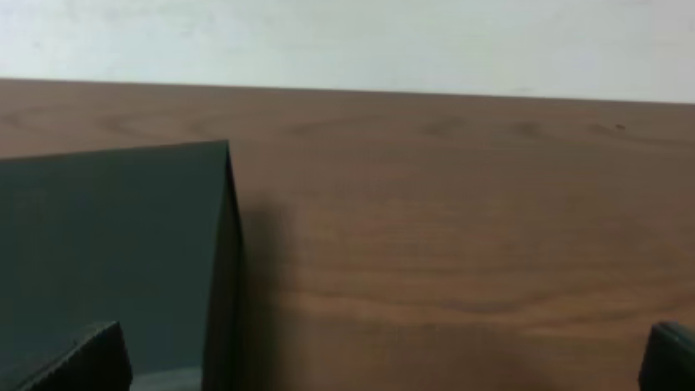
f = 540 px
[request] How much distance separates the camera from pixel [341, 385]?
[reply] About 29.0 centimetres.
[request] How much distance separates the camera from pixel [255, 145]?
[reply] About 51.0 centimetres.
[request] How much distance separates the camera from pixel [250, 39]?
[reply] About 59.6 centimetres.
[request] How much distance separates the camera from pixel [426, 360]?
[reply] About 30.0 centimetres.
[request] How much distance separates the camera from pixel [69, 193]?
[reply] About 30.1 centimetres.
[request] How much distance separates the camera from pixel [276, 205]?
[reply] About 42.9 centimetres.
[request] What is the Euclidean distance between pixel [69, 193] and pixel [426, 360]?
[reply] About 21.5 centimetres.
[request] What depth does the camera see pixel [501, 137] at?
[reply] About 51.3 centimetres.
